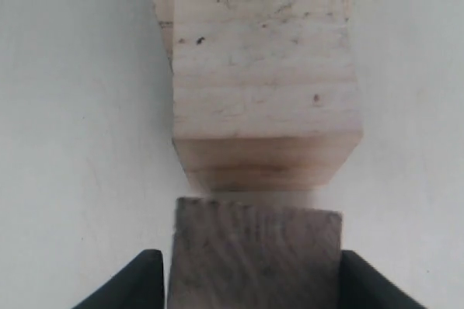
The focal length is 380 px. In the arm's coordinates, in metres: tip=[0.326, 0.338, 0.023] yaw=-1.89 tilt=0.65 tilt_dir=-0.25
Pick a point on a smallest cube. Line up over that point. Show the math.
Smallest cube: at (252, 288)
Spot straight below the gripper: (245, 273)
Gap right in the picture ≈ 0.003 m
Gap up in the picture ≈ -0.004 m
Picture right, in the arm's axes = (cos(yaw), sin(yaw)) = (cos(-1.89), sin(-1.89)) = (-0.314, -0.949)
Picture up, in the arm's axes = (-sin(yaw), cos(yaw)) = (0.949, -0.314)
Move = gap right × picture right + gap up × picture up = 0.003 × (-0.314, -0.949) + (-0.004) × (0.949, -0.314) = (-0.005, -0.002) m
Target = tip + move = (0.326, 0.338) + (-0.005, -0.002) = (0.321, 0.336) m
Length of the move = √((-0.005)² + (-0.002)²) = 0.005 m
Already lined up (within 0.02 m)? 0.005 < 0.02, so yes
